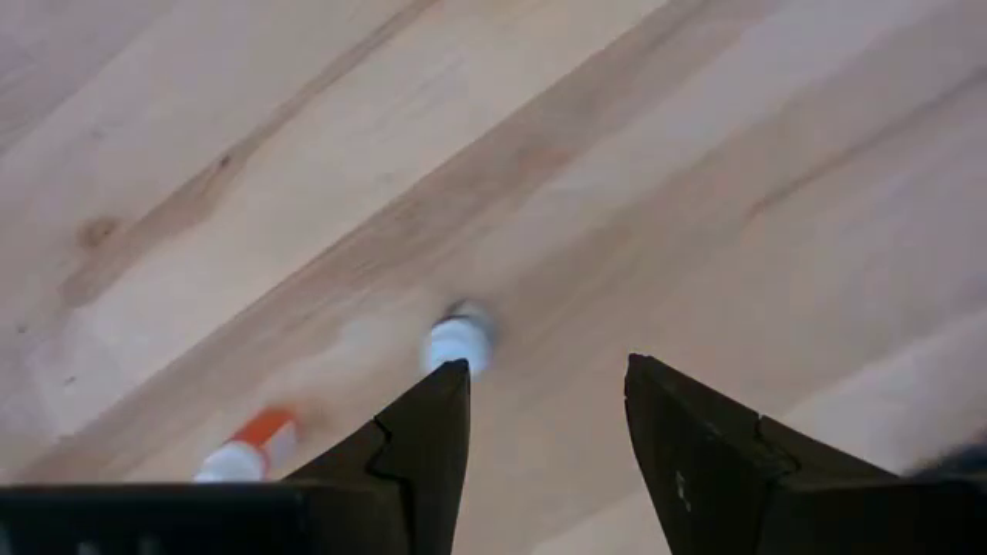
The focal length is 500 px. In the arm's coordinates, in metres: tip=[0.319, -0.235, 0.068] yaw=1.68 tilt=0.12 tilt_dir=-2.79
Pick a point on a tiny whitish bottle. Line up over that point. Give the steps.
Tiny whitish bottle: pixel (458, 339)
Spot straight below the gripper: (533, 296)
Error right in the picture ≈ -0.024 m
Error up in the picture ≈ -0.009 m
Picture right, in the arm's axes = (cos(yaw), sin(yaw)) = (cos(1.68), sin(1.68)) = (-0.109, 0.994)
Picture up, in the arm's axes = (-sin(yaw), cos(yaw)) = (-0.994, -0.109)
Move = error right · picture right + error up · picture up = -0.024 · (-0.109, 0.994) + (-0.009) · (-0.994, -0.109) = (0.012, -0.023) m
New position = tip + move = (0.319, -0.235) + (0.012, -0.023) = (0.331, -0.258) m
Distance to move = √(0.012² + (-0.023)²) = 0.026 m
Lined up to begin with (within 0.02 m)? 0.026 ≥ 0.02, so no
